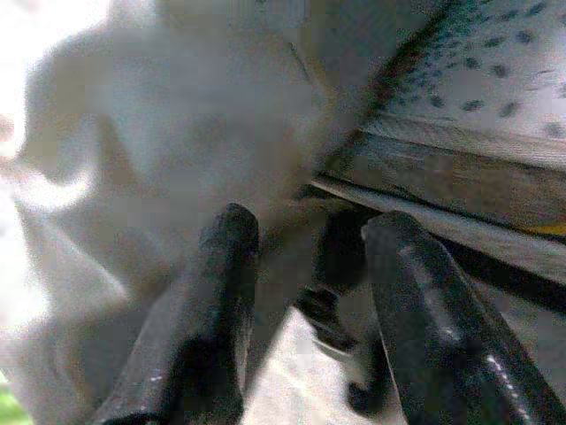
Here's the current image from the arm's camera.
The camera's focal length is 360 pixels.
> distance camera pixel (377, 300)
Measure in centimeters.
8.8
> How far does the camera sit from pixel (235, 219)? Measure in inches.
3.5
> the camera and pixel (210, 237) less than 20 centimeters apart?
Yes
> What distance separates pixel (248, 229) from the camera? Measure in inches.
3.4
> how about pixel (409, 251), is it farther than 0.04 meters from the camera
Yes
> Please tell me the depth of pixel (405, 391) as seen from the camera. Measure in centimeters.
6.9
